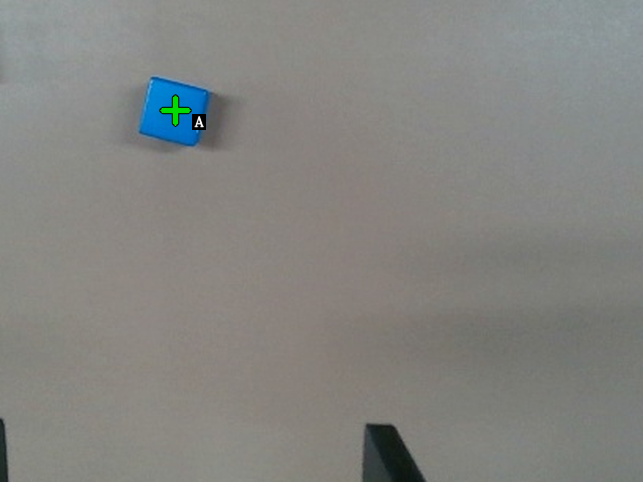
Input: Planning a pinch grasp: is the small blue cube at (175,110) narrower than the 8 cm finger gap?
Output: yes
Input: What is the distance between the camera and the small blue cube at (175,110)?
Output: about 50.9 cm
